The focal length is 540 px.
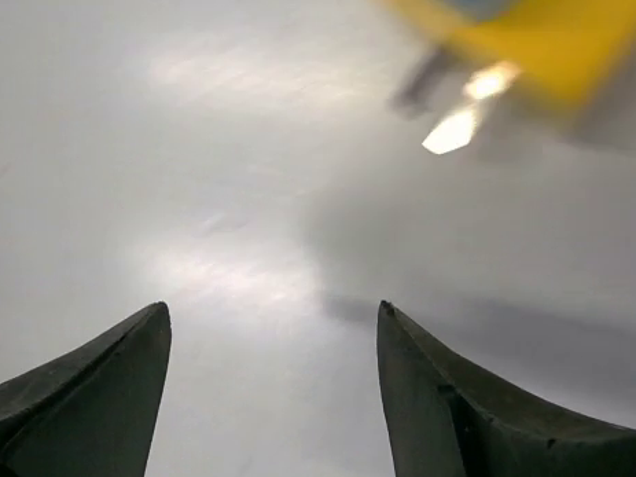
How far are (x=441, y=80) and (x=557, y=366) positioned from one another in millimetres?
103

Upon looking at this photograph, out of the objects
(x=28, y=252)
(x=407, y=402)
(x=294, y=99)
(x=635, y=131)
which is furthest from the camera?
(x=28, y=252)

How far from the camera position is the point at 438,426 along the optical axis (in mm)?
88

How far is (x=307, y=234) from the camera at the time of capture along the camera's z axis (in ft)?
0.663

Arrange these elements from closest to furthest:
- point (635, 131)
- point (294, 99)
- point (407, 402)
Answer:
point (407, 402) < point (635, 131) < point (294, 99)

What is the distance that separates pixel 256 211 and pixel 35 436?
140 mm

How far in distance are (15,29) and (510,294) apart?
22.7 cm

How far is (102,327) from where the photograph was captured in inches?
9.30

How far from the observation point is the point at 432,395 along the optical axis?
0.307ft

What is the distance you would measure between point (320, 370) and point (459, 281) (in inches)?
2.49

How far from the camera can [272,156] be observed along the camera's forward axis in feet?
0.660

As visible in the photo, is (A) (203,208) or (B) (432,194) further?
(A) (203,208)

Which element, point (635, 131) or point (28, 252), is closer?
point (635, 131)

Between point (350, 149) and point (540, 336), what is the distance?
0.090 m

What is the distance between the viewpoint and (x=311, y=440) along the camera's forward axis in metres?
0.214

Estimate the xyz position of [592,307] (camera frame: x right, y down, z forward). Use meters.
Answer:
(0.089, 0.022, 0.178)

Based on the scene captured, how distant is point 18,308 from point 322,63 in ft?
0.599

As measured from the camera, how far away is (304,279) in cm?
20.5

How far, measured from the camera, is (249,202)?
0.207 meters

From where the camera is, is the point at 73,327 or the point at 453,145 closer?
the point at 453,145

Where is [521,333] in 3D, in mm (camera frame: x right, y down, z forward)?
(69, 32, 185)

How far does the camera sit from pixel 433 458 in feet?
0.304

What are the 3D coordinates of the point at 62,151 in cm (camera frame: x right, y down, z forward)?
(-11.1, -3.8, 22.8)
